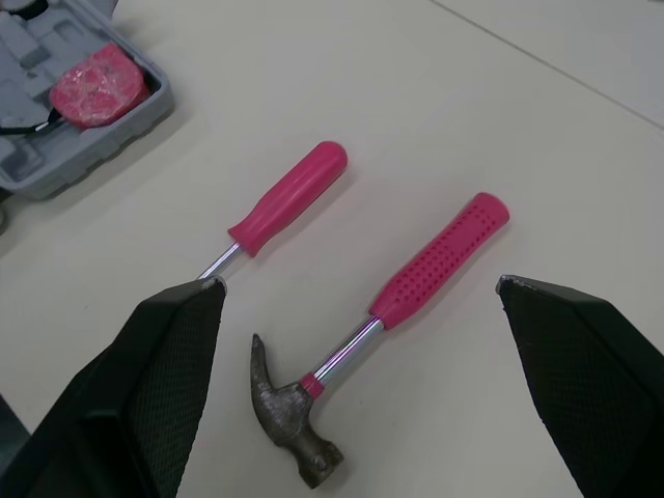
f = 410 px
When you look at this picture and think about how far things are from the camera, which would you say is nearer, the spot at pixel [11, 71] or the spot at pixel [245, 394]?
Answer:
The spot at pixel [245, 394]
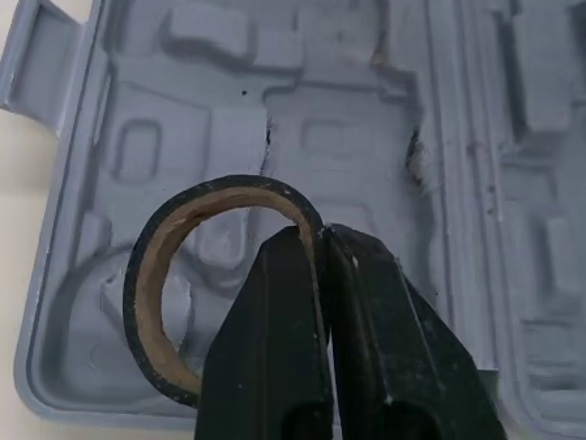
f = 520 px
When you look at this picture and think about how far things are from the camera, which would you say is nearer, the spot at pixel [321, 116] or the brown core located at [223, 192]?
Answer:
The brown core located at [223, 192]
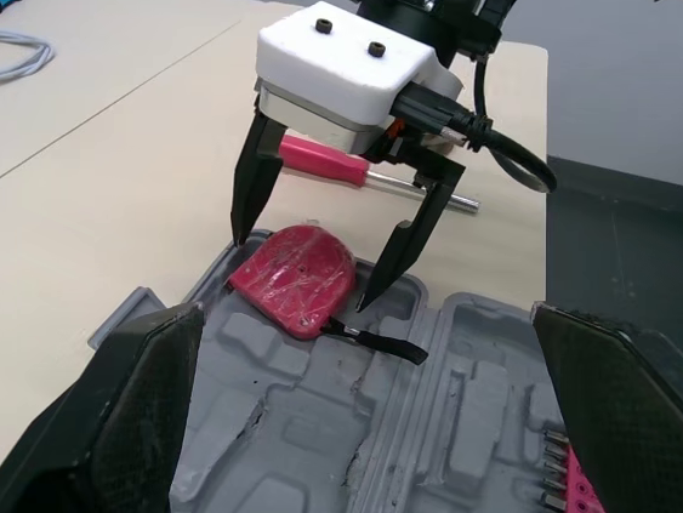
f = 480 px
When you look at this picture and think about how far things are from the camera, which would you say is nearer, the red-handled screwdriver located at [325, 159] or the spot at pixel [582, 449]?
Answer:
The spot at pixel [582, 449]
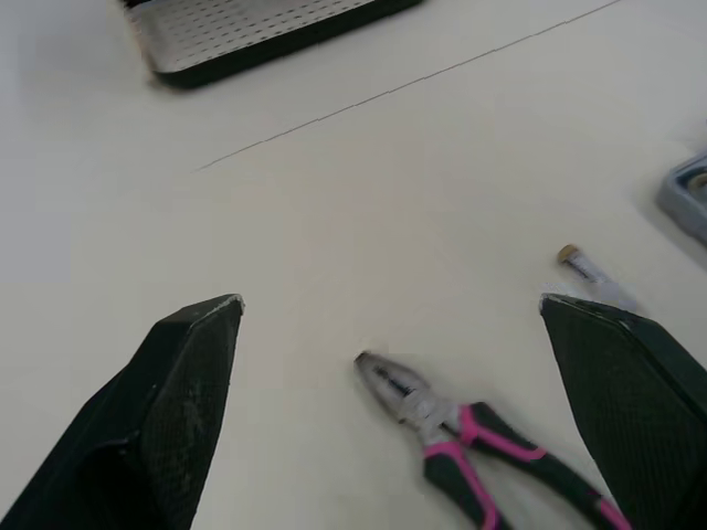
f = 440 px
When you look at this picture and think about how far things are from the camera, which would you say is nearer, the spot at pixel [215, 306] or the pliers located at [475, 443]?
Answer:
The spot at pixel [215, 306]
